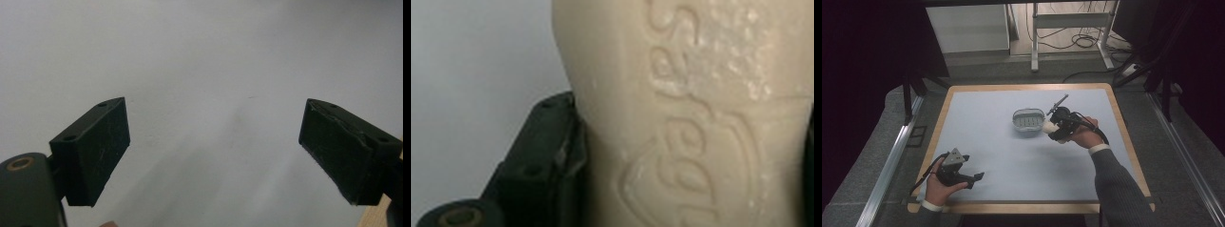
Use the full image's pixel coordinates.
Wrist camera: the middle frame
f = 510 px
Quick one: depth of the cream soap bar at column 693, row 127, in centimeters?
7 centimeters
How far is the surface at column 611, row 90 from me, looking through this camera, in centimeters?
7 centimeters
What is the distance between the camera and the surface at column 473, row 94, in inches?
8 inches
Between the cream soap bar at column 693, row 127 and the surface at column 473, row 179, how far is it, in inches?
6 inches
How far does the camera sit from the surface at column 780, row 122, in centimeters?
7 centimeters
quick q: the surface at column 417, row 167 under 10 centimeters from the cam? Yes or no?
No
